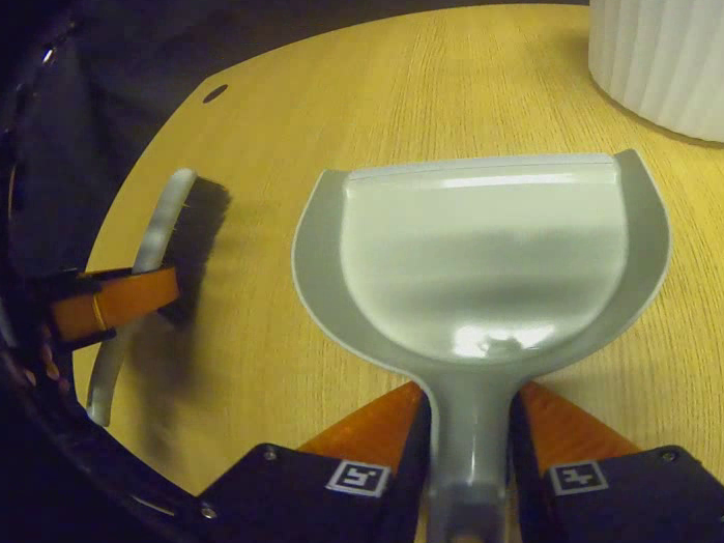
In this image, the depth of the grey dustpan located at [484, 254] is roughly 16 cm.
The camera is separated from the point at [337, 53] by 34 cm.
Depth-wise, the point at [375, 61] exceeds the point at [526, 434] by 20 cm.
In this image, the depth of the point at [299, 281] is roughly 17 cm.
The point at [539, 18] is farther from the camera than the point at [368, 171] by 4 cm.
Looking through the camera, the point at [601, 281] is about 13 cm away.
